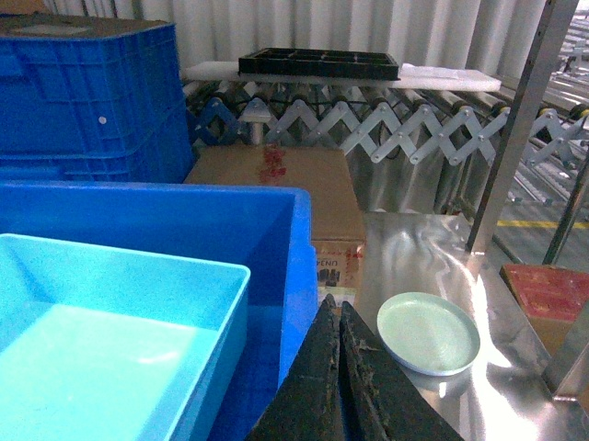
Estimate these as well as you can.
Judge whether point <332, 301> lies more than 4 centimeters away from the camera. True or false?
True

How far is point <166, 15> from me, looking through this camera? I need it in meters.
1.430 meters

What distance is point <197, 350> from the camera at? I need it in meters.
0.421 meters

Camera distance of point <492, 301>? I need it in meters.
0.790 meters

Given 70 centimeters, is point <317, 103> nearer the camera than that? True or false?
False

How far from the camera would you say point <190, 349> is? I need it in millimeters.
422 millimeters

